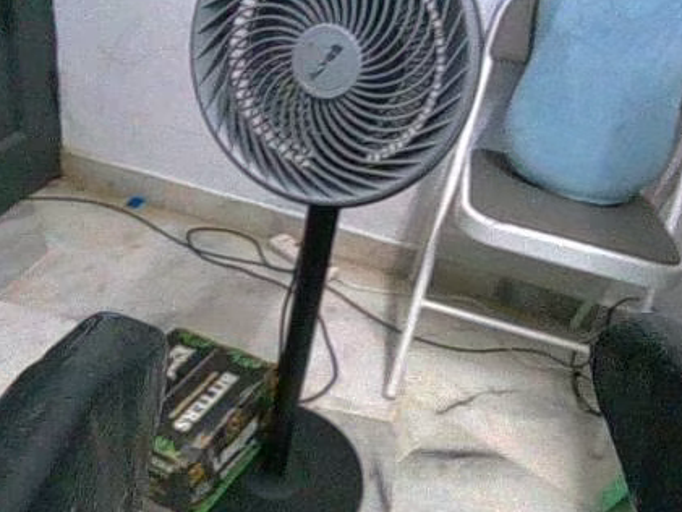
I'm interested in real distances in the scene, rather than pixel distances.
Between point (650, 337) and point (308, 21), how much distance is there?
0.54 m

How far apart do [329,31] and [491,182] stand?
63.0cm

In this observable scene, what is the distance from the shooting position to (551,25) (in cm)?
113.9

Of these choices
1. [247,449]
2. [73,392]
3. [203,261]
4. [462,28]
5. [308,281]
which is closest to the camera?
[73,392]

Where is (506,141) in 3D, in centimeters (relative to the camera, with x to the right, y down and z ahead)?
(29.4, -20.1, 119.7)

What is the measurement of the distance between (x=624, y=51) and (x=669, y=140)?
0.568 ft

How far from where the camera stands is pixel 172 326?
122.9 centimetres

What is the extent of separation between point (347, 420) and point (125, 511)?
3.471 ft

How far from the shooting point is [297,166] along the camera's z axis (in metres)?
0.61

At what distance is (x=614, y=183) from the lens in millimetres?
1135

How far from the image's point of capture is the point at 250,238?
1.51 metres

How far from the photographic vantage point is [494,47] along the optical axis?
1.19 meters

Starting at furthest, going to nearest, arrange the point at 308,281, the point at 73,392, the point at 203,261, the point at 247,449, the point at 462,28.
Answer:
the point at 203,261
the point at 247,449
the point at 308,281
the point at 462,28
the point at 73,392

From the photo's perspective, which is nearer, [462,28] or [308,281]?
[462,28]

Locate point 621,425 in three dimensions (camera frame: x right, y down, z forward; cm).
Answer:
(4.0, 2.4, 9.3)

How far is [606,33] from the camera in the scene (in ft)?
3.65

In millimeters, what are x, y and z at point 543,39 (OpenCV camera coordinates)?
(342, -364, 1149)

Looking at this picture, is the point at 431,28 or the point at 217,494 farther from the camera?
the point at 217,494

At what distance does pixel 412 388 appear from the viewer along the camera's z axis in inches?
47.45

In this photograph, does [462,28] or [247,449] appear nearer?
[462,28]

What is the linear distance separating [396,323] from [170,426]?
1.979 ft

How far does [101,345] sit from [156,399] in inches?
0.69

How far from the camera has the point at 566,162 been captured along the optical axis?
3.731ft
